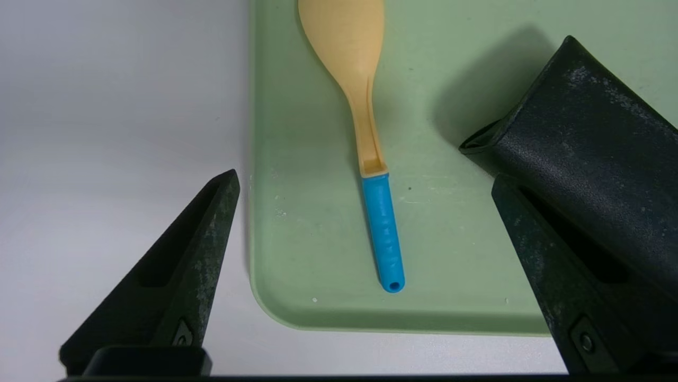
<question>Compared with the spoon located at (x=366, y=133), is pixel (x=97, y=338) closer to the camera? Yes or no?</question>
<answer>yes</answer>
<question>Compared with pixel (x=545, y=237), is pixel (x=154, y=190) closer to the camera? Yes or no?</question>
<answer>no</answer>
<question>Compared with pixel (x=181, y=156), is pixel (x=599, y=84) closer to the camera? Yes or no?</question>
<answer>yes</answer>
